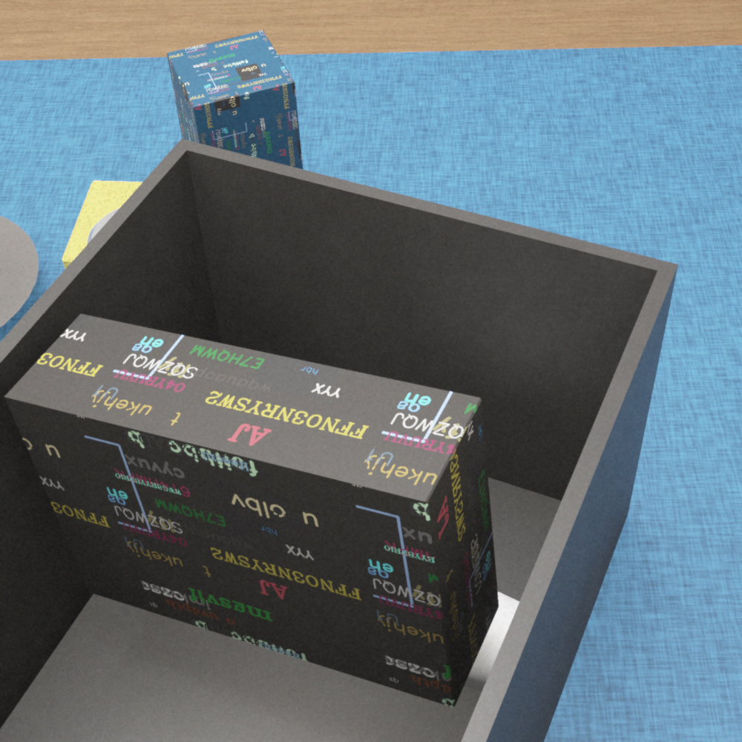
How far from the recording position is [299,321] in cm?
78.7

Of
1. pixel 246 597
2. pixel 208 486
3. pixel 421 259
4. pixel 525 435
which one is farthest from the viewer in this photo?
pixel 525 435

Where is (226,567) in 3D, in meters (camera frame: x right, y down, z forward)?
(-0.072, 0.098, 0.611)

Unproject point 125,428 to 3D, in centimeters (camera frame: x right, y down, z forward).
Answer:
(-11.4, 2.7, 56.6)

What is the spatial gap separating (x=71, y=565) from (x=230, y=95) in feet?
1.027

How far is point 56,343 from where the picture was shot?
24.38 inches

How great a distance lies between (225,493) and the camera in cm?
56.7

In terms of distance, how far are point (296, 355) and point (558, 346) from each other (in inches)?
7.57

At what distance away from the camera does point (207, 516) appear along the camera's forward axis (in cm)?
58.7

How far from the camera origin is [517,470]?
80.1 centimetres

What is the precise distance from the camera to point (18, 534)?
66.6 cm

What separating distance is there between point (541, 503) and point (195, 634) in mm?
239

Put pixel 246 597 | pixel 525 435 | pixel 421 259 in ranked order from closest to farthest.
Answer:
pixel 246 597, pixel 421 259, pixel 525 435

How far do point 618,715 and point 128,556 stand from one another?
0.295 meters

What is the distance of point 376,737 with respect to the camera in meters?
0.695

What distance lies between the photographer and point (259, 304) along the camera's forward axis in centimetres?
79.2

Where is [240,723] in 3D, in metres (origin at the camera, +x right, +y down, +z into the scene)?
(-0.075, 0.204, 0.704)

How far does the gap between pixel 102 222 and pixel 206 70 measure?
130 millimetres

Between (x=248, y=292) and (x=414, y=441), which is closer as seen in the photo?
(x=414, y=441)

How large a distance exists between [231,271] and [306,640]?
0.261 meters

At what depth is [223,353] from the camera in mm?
597

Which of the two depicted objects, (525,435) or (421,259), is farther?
(525,435)
